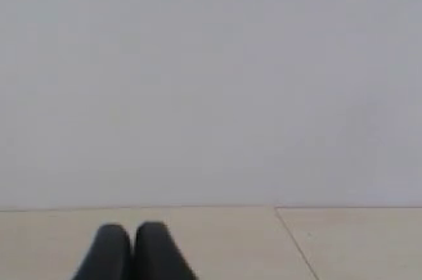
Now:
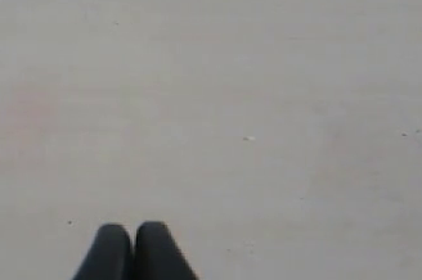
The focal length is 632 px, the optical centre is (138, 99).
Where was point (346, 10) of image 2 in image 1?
hidden
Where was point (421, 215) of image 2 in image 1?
out of view
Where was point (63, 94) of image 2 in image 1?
out of view
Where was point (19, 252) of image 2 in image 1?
out of view
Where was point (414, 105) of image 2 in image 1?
out of view
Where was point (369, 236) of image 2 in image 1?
out of view
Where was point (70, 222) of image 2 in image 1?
out of view
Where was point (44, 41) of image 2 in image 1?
out of view
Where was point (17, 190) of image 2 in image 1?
out of view
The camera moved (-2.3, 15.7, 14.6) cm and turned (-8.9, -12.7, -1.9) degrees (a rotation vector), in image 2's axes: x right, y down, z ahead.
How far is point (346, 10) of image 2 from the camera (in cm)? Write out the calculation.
Match in image 1: hidden, so can't triangulate
Estimated depth ≈ 58.3 cm
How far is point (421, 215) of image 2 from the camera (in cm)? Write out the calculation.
Match in image 1: out of view, so can't triangulate
Estimated depth ≈ 37.2 cm
